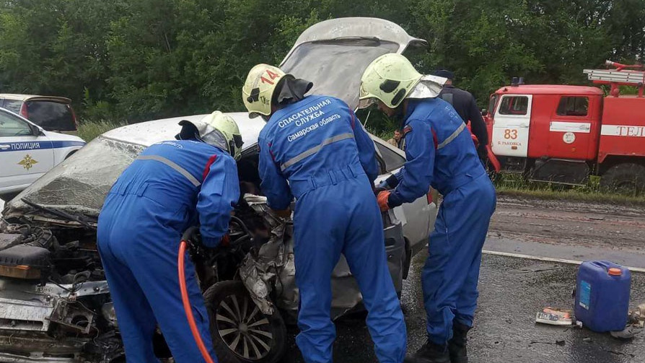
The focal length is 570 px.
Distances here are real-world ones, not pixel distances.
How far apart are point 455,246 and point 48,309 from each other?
241cm

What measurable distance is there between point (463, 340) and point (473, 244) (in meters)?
0.68

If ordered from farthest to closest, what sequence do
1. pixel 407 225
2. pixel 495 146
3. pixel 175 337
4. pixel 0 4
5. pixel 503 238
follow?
1. pixel 0 4
2. pixel 495 146
3. pixel 503 238
4. pixel 407 225
5. pixel 175 337

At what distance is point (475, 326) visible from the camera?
179 inches

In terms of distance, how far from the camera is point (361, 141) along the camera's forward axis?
3.55 meters

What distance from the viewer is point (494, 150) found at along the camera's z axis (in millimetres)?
12128

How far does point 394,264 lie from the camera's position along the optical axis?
3.84 meters

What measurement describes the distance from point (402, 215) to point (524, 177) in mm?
8585

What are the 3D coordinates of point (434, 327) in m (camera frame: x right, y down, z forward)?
(0.72, 0.94, 3.72)

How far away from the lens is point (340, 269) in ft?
11.7

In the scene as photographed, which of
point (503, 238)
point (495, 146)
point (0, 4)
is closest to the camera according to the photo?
point (503, 238)

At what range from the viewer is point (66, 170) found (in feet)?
13.4

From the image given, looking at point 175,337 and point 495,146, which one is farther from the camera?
point 495,146

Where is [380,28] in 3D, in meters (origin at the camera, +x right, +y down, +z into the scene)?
(0.53, -1.40, 5.23)

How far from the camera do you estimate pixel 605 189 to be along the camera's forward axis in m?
11.2

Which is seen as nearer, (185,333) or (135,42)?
(185,333)

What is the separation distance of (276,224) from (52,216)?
146 centimetres

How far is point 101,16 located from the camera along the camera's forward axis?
851 inches

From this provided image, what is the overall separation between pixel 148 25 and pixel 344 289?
18.2 metres

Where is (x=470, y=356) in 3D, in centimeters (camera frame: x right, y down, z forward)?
(102, 121, 402)

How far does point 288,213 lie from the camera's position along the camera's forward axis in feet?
12.2

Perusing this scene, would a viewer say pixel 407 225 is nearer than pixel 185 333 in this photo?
No

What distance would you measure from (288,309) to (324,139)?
116cm
